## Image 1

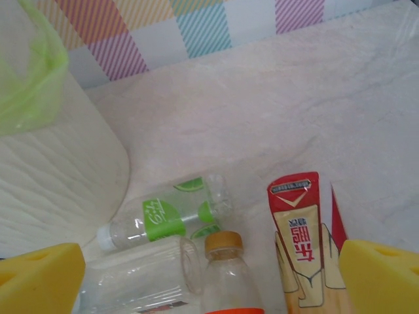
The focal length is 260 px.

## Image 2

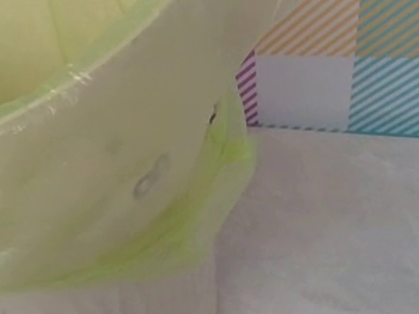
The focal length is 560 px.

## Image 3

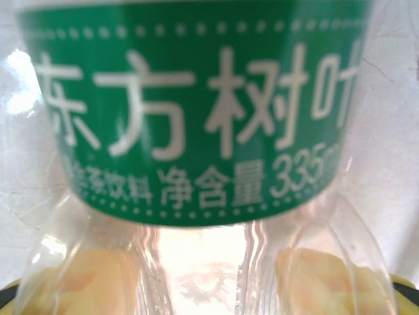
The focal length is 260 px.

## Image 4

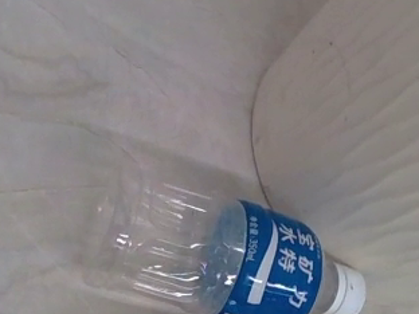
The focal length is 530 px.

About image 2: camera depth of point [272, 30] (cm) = 51.1
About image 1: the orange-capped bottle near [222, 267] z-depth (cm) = 25.0
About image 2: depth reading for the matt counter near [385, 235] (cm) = 47.6
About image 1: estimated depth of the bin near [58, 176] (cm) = 24.8
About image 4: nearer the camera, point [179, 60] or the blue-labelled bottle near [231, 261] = blue-labelled bottle near [231, 261]
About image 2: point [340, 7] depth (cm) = 48.5
